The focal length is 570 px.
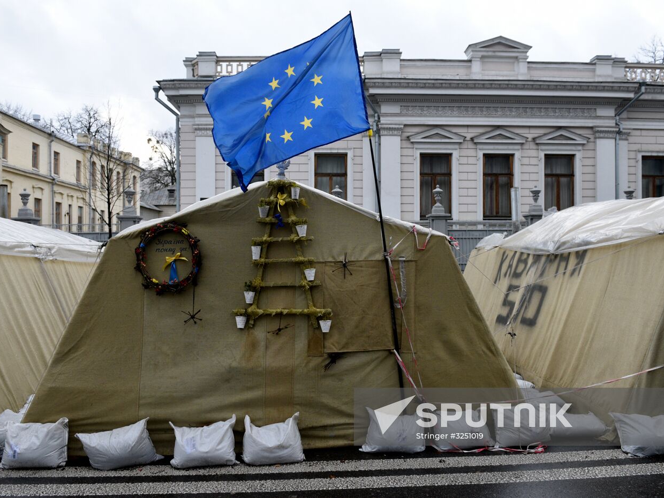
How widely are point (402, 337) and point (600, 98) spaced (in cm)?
1627

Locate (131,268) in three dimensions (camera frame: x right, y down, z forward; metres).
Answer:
(-2.02, 0.20, 5.68)

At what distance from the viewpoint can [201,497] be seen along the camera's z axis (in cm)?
453

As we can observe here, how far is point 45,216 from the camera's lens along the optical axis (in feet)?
123

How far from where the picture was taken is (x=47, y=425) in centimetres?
522

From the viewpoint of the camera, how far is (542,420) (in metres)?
5.73

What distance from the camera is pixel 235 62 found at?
18.7 metres

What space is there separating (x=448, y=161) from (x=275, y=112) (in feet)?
47.6

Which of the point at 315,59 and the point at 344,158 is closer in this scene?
the point at 315,59

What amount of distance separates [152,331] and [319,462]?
209cm

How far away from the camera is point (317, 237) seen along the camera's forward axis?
19.3 feet

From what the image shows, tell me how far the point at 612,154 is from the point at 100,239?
16.7 m

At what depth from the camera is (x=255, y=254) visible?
5.72m

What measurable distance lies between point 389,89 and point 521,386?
13291 mm

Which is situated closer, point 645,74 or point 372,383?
point 372,383

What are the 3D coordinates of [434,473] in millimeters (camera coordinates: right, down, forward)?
(907, 1994, 5039)

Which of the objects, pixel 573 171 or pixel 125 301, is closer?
pixel 125 301

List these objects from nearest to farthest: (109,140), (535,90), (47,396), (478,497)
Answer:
(478,497) < (47,396) < (535,90) < (109,140)

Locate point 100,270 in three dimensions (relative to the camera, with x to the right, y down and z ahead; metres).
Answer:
(-2.30, 0.22, 5.61)

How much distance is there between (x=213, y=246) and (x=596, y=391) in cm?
430

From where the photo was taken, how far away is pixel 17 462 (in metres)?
5.05

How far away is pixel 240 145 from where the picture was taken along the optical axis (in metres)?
5.38

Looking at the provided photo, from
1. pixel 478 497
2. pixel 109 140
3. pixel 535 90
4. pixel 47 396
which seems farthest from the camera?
pixel 109 140
